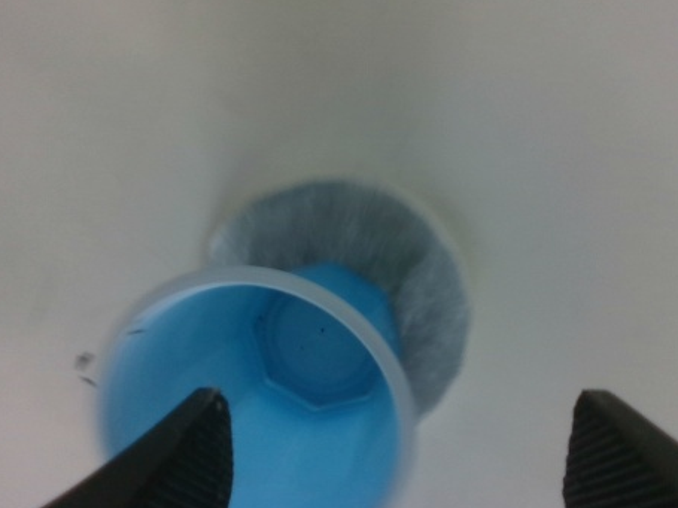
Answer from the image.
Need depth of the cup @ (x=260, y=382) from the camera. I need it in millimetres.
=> 217 millimetres
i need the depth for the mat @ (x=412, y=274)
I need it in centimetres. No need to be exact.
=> 20 centimetres
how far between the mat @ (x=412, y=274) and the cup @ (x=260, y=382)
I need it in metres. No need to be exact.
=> 0.06 metres
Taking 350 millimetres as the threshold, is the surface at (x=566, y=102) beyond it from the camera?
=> no
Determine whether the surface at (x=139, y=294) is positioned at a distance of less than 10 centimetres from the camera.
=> no
